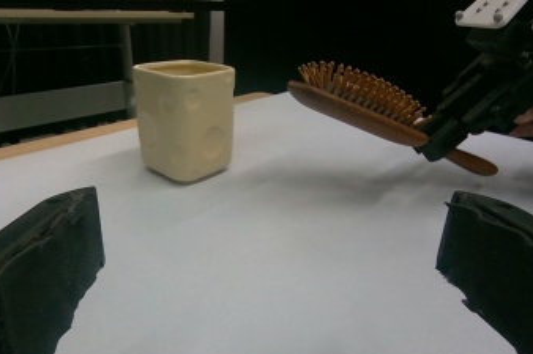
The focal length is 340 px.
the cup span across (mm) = 97
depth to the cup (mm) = 303
